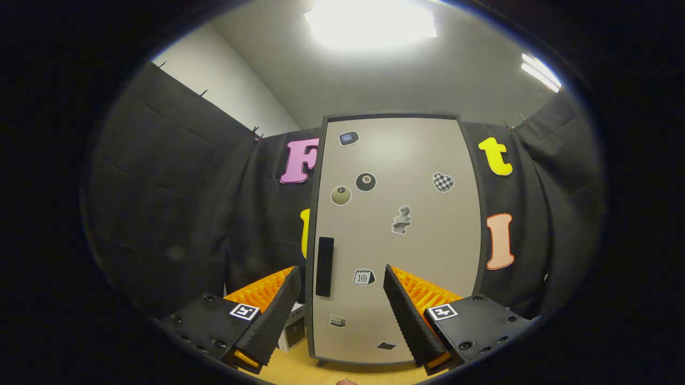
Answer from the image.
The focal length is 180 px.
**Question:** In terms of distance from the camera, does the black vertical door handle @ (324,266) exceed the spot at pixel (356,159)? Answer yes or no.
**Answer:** no

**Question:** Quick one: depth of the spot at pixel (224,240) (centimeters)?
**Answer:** 78.9 cm

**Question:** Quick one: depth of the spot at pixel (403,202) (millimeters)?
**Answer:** 335 mm

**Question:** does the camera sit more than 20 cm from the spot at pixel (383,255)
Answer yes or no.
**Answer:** yes

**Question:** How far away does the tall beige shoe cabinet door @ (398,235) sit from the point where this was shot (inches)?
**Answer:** 12.6 in

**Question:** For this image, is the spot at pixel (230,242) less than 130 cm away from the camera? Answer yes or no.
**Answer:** yes

